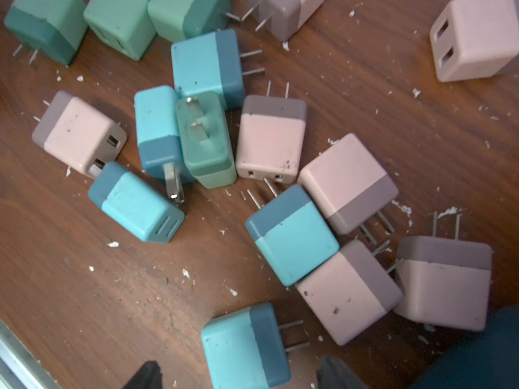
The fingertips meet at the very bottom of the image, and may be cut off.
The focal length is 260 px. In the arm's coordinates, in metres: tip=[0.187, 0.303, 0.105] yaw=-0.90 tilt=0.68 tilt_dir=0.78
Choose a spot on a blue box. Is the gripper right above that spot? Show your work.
Blue box: pixel (242, 340)
Spot straight below the gripper: (243, 341)
Offset right in the image ≈ 0.000 m
Offset up in the image ≈ 0.000 m
Image right, in the arm's axes = (cos(yaw), sin(yaw)) = (cos(-0.90), sin(-0.90)) = (0.622, -0.783)
Image up, in the arm's axes = (-sin(yaw), cos(yaw)) = (0.783, 0.622)
Move = offset right × image right + offset up × image up = 0.000 × (0.622, -0.783) + 0.000 × (0.783, 0.622) = (0.000, 0.000) m
New position = tip + move = (0.187, 0.303) + (0.000, 0.000) = (0.187, 0.303) m
Distance to move = √(0.000² + 0.000²) = 0.000 m
Lined up (within 0.02 m)? 0.000 < 0.02, so yes
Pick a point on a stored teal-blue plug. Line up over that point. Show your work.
Stored teal-blue plug: pixel (119, 193)
Spot straight below the gripper: (243, 341)
Offset right in the image ≈ -0.075 m
Offset up in the image ≈ 0.082 m
Image right, in the arm's axes = (cos(yaw), sin(yaw)) = (cos(-0.90), sin(-0.90)) = (0.622, -0.783)
Image up, in the arm's axes = (-sin(yaw), cos(yaw)) = (0.783, 0.622)
Move = offset right × image right + offset up × image up = -0.075 × (0.622, -0.783) + 0.082 × (0.783, 0.622) = (0.018, 0.110) m
New position = tip + move = (0.187, 0.303) + (0.018, 0.110) = (0.205, 0.413) m
Distance to move = √(0.018² + 0.110²) = 0.111 m
Lined up to begin with (within 0.02 m)? 0.111 ≥ 0.02, so no
